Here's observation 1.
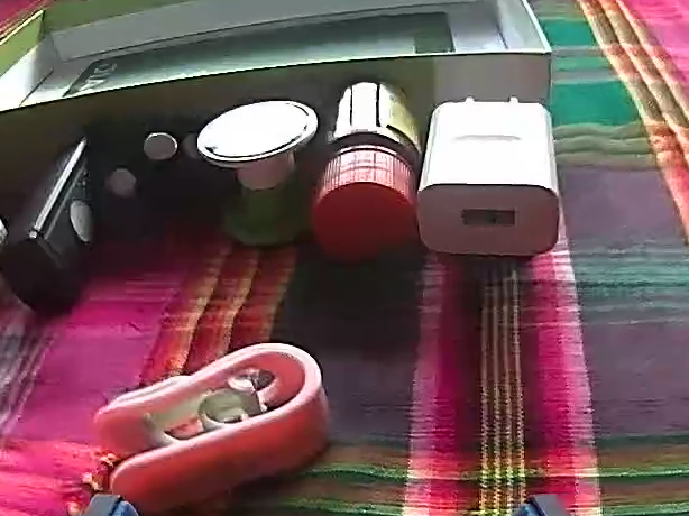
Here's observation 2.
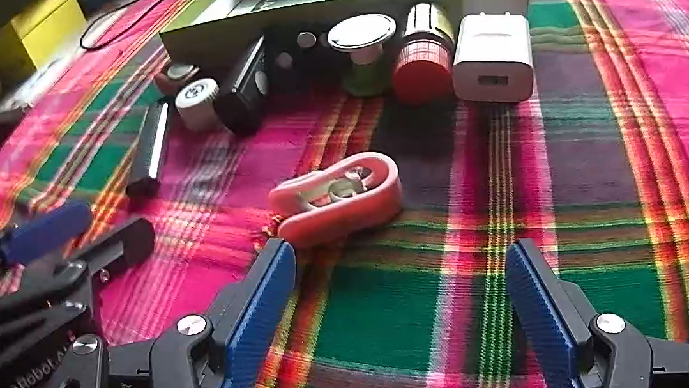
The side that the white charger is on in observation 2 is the right.
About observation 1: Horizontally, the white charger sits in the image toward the right.
